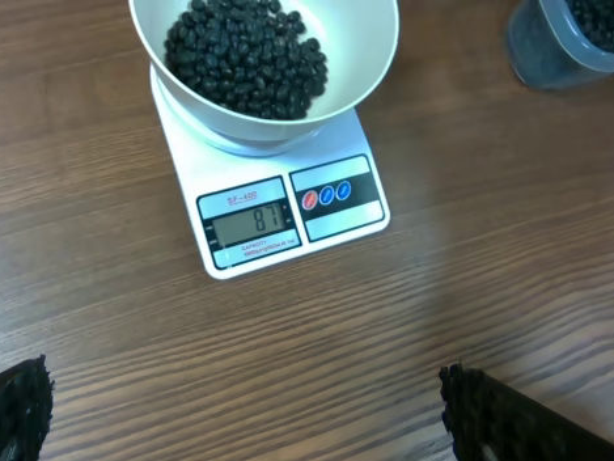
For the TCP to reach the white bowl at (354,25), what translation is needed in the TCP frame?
6.9 centimetres right, 7.5 centimetres up and 26.9 centimetres forward
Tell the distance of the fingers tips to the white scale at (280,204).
~23.1 centimetres
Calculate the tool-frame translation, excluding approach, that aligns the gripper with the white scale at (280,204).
1.7 centimetres right and 4.7 centimetres down
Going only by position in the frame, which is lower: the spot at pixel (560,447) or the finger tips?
the spot at pixel (560,447)
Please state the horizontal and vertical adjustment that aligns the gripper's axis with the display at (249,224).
0.6 centimetres left and 5.7 centimetres down
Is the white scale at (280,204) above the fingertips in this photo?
yes
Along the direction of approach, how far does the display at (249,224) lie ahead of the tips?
~21.3 centimetres
